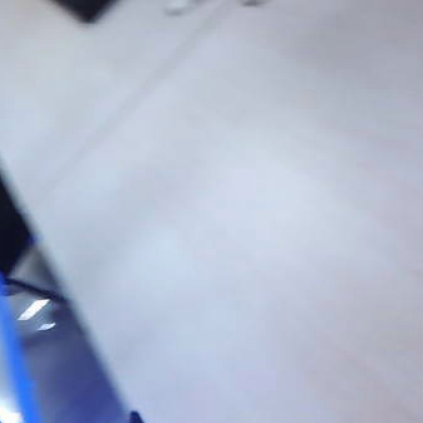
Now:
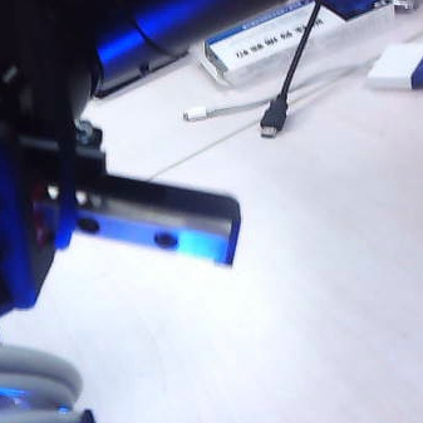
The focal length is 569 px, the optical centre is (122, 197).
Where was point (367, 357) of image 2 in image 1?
[377, 180]
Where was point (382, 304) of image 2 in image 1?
[385, 128]
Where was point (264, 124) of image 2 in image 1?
out of view
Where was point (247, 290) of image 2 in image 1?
[257, 156]
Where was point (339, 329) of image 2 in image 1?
[347, 164]
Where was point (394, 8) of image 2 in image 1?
out of view
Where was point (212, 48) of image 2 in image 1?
out of view
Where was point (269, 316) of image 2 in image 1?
[280, 173]
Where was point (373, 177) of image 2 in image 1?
[359, 9]
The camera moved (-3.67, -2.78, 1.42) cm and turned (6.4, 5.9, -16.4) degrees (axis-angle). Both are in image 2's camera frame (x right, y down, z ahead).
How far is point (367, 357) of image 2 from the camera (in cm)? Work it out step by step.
Same point in image 1: (377, 180)
Lens distortion: small
Without the rotation = (377, 180) rotated by (-6.4, -5.9, 16.4) degrees = (298, 305)
Shift in x = 298 - 367 = -69 px
Pixels from centre = 298 - 122 = 176 px
Depth = (focal length × move right - pixels from centre × move ahead) / shift = (569 × (-3.67) - 176 × 1.42) / (-69) = (-2088.23 - 249.92) / (-69) = -2338.15 / (-69) = 33.9 cm
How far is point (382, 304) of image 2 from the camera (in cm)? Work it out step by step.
Same point in image 1: (385, 128)
Lens distortion: small
Without the rotation = (385, 128) rotated by (-6.4, -5.9, 16.4) degrees = (317, 258)
Shift in x = 317 - 382 = -65 px
Pixels from centre = 317 - 122 = 195 px
Depth = (focal length × move right - pixels from centre × move ahead) / shift = (569 × (-3.67) - 195 × 1.42) / (-65) = (-2088.23 - 276.9) / (-65) = -2365.13 / (-65) = 36.4 cm
